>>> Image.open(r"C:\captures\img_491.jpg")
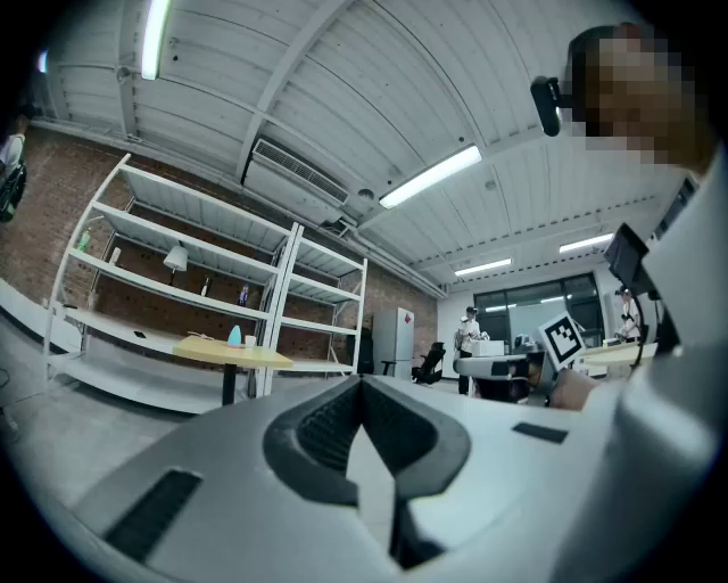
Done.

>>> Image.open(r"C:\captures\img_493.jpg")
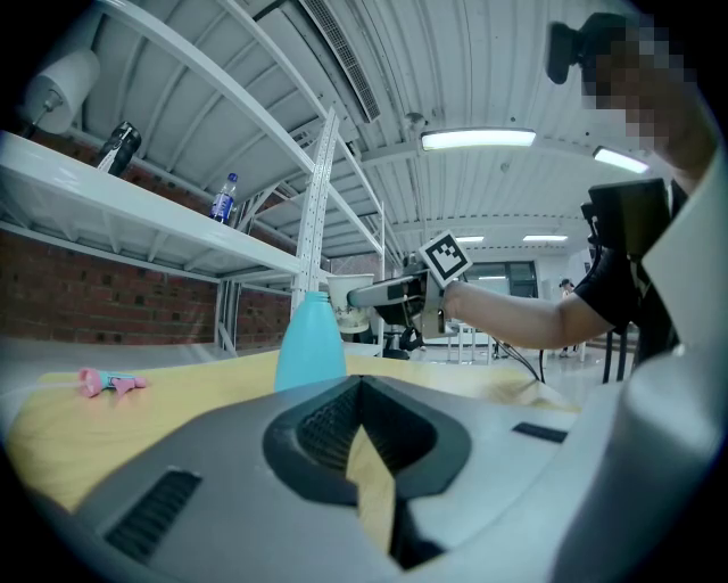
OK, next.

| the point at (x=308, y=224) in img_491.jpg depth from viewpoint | 7.8 feet |
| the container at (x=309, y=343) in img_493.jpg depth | 0.5 feet |
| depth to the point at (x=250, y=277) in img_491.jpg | 5.8 feet |
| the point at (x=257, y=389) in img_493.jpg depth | 0.7 feet |
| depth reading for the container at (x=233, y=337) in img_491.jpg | 3.0 feet |
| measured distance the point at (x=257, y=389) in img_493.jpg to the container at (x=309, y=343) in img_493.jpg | 0.5 feet |
